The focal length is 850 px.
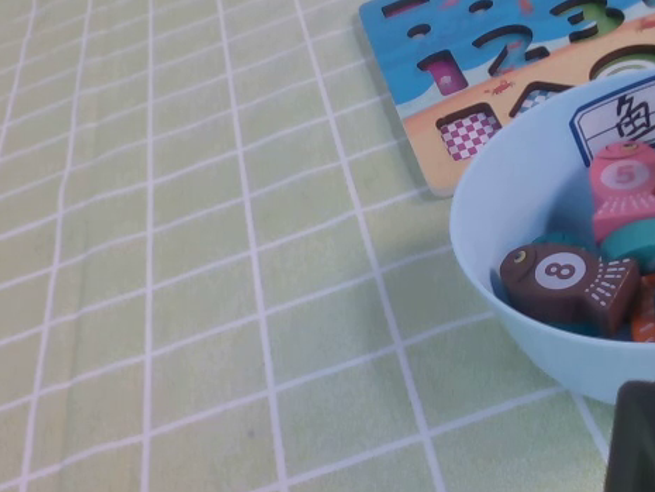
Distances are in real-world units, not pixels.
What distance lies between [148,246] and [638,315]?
264 millimetres

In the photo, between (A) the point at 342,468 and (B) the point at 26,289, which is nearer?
(A) the point at 342,468

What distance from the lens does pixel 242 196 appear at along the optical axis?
45.6cm

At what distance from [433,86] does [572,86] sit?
0.075 metres

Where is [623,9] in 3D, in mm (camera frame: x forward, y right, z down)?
(450, 156, -125)

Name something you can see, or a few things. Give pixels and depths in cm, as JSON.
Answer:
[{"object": "blue bowl", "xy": [512, 220], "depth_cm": 32.6}]

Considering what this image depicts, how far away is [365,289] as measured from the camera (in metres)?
0.372

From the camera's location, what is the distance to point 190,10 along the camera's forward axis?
0.653 m

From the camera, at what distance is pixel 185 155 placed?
50.7cm

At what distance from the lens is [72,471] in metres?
0.359

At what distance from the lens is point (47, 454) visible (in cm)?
37.1

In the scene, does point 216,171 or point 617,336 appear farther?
point 216,171

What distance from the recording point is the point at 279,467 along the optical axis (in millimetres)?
320

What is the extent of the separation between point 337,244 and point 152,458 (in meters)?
0.126

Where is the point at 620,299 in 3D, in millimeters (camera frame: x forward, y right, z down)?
(277, 96, 18)

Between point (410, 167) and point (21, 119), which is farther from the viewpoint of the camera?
point (21, 119)

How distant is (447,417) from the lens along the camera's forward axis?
0.307m

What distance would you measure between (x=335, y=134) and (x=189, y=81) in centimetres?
15.0
